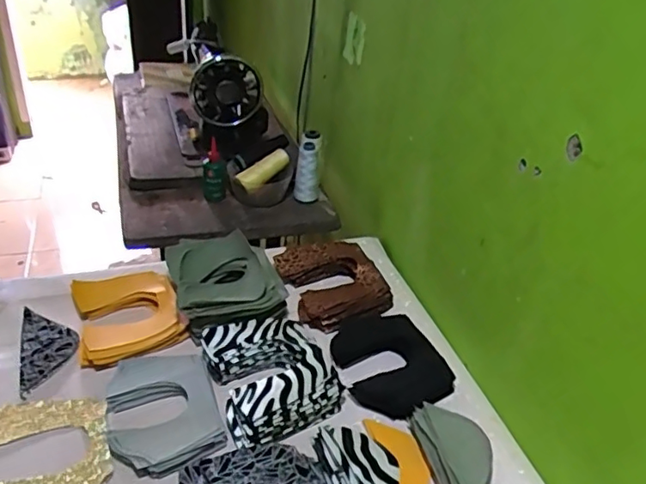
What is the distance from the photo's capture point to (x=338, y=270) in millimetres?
894

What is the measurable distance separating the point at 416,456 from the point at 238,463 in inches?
7.79

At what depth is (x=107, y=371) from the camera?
70.9 cm

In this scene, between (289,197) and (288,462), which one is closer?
(288,462)

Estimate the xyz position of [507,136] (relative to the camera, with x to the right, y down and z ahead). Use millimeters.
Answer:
(200, -116, 644)

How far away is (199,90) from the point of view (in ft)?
3.52

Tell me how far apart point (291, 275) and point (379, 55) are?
39.0 cm

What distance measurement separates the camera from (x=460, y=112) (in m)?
0.74

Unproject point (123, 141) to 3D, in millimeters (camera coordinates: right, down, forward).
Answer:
(-416, -210, 1186)

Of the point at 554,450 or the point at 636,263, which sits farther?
the point at 554,450

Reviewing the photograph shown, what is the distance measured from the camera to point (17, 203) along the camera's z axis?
2223 millimetres

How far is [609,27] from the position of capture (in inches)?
20.08

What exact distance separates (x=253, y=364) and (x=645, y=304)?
43.3 cm

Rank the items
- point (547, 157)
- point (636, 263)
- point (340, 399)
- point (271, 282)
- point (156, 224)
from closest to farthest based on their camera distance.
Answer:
point (636, 263) → point (547, 157) → point (340, 399) → point (271, 282) → point (156, 224)

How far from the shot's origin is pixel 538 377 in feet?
2.12

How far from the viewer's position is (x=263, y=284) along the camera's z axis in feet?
2.60

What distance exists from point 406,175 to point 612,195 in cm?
40.5

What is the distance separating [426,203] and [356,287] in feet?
0.52

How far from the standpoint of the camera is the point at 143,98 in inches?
55.49

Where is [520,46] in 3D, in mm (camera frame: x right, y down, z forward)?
(209, -208, 629)

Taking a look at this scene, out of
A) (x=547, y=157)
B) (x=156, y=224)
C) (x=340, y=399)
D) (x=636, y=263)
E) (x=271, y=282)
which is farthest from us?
(x=156, y=224)

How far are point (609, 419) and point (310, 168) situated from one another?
65.7 cm

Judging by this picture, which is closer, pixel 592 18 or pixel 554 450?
pixel 592 18
